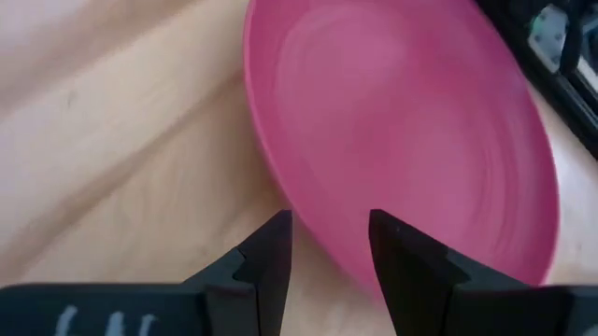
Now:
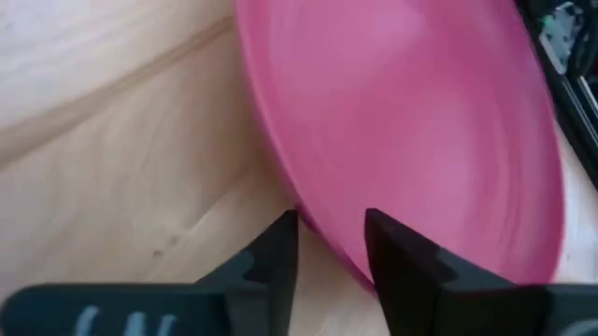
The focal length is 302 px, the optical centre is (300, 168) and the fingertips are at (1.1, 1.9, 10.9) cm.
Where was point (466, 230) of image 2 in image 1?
[467, 232]
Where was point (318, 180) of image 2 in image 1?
[313, 198]
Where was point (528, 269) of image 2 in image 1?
[522, 269]
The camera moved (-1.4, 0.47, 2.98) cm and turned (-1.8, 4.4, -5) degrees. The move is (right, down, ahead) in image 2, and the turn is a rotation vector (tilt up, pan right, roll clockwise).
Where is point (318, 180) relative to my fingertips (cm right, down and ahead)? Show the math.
In image 1: (313, 198)
Lens distortion: small
With the camera's turn undone = (313, 198) rotated by (1.8, -4.4, 5) degrees = (288, 188)
Disparity in x = 288 - 318 = -30 px
Pixels from centre = 288 - 300 = -12 px
Depth = (focal length * move right - pixels from centre * move ahead) / disparity = (302 * (-1.4) - (-12) * 2.98) / (-30) = (-422.8 - (-35.76)) / (-30) = -387.04 / (-30) = 12.9 cm
Right of the camera = (x - centre x) * depth / focal length = (318 - 300) * 12.9 / 302 = 0.8 cm
Down from the camera = (y - centre y) * depth / focal length = (180 - 168) * 12.9 / 302 = 0.5 cm
Offset = (right, down, depth) - fingertips = (0.8, 0.5, 12.9) - (1.1, 1.9, 10.9) = (-0.3, -1.4, 2.0) cm
Would closing now pinch that exact spot? no
